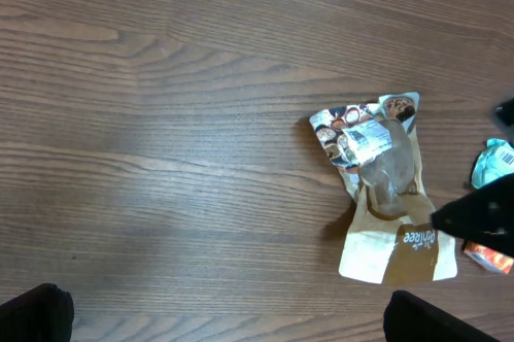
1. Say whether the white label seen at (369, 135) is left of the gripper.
No
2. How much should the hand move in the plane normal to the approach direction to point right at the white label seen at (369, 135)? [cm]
Right by 16.6 centimeters, then down by 4.4 centimeters
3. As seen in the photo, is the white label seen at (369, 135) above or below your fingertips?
Above
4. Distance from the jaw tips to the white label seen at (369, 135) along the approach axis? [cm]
Approx. 30.0 centimeters
